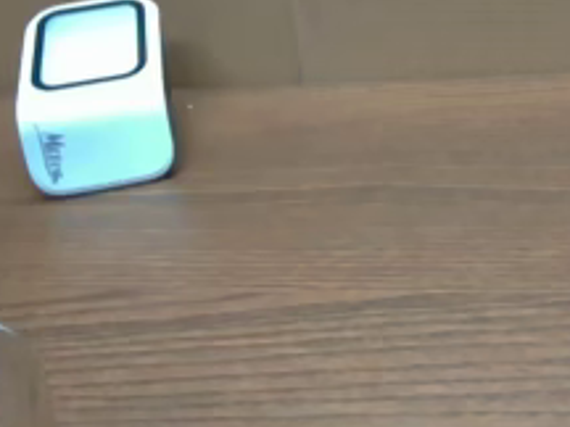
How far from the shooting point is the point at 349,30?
624 mm

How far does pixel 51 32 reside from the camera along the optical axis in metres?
0.574

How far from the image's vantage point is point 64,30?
0.575 m

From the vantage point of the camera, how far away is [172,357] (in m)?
0.408

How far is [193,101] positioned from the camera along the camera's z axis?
0.653 m

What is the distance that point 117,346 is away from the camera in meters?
0.420

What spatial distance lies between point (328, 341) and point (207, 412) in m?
0.062

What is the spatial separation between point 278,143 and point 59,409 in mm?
244

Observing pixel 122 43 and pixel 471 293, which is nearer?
pixel 471 293

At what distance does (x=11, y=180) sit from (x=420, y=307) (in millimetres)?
308

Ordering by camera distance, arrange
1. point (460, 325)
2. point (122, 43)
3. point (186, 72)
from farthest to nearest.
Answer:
point (186, 72)
point (122, 43)
point (460, 325)

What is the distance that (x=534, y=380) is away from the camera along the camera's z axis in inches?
13.94

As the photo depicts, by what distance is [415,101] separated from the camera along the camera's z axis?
1.954ft

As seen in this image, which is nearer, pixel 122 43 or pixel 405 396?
pixel 405 396

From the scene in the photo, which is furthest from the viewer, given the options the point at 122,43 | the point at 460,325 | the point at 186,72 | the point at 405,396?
the point at 186,72

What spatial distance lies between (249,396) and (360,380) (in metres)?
0.047

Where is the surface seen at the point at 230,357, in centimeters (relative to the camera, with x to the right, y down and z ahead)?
(-2.3, 6.3, 40.0)

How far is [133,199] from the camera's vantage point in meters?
0.538

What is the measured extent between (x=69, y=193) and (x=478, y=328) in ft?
0.931

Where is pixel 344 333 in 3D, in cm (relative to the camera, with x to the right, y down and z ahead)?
(2.8, 5.4, 40.1)

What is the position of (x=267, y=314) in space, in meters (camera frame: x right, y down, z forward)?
(-0.007, 0.047, 0.422)

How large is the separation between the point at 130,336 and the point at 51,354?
0.036 metres

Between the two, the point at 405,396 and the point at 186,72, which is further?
the point at 186,72
